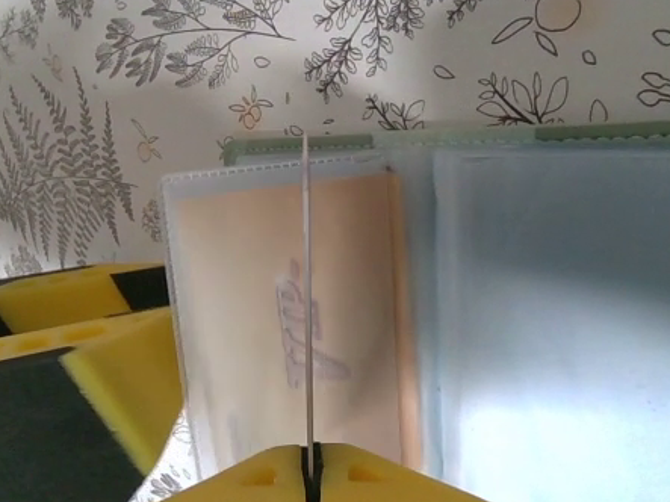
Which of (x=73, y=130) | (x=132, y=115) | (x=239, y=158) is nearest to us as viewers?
(x=239, y=158)

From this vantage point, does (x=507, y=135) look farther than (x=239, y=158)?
No

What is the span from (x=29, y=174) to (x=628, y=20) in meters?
0.288

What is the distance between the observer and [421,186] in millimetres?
149

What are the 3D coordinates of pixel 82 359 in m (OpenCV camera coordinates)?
(-0.055, 0.023, 0.125)

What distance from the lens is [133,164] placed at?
0.233 meters

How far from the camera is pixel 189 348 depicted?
140mm

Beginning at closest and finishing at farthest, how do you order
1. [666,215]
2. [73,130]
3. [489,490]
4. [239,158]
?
[666,215], [489,490], [239,158], [73,130]

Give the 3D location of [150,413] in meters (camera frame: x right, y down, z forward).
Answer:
(-0.043, 0.038, 0.137)

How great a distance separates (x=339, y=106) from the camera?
160 mm

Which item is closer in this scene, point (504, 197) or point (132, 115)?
point (504, 197)

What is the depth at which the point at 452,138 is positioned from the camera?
141 mm

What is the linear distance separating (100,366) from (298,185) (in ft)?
0.195

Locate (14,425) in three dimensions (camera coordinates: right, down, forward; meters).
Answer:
(-0.069, 0.037, 0.122)

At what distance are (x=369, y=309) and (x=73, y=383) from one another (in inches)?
2.74

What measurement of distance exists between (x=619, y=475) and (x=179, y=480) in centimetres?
19.9

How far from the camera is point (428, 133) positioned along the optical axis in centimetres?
14.5

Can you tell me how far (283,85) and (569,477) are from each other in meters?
0.127

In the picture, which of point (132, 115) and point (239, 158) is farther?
point (132, 115)

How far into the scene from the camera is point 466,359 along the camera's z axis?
0.499 ft

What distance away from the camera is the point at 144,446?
13.4cm

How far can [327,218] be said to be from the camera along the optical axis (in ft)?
0.436

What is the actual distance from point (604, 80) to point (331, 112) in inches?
2.76
